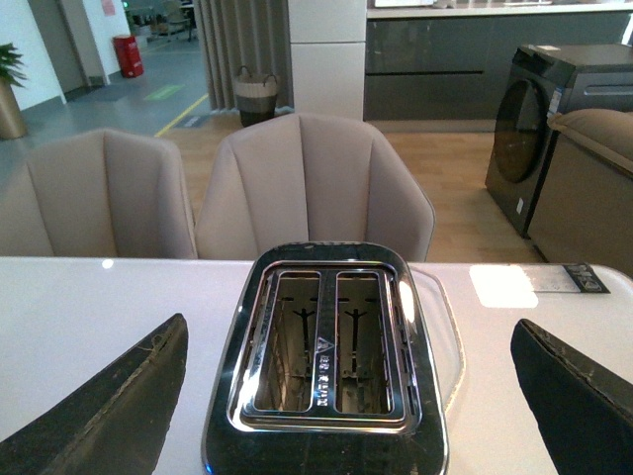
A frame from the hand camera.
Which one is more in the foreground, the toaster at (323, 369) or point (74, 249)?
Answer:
Going with the toaster at (323, 369).
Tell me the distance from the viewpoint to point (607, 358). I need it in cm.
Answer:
Somewhere near 51.0 cm.
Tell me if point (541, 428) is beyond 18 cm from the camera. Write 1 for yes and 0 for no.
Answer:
0
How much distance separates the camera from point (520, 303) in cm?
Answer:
It's 59.7 cm away.
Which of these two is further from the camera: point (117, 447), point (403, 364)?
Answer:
Farther: point (403, 364)
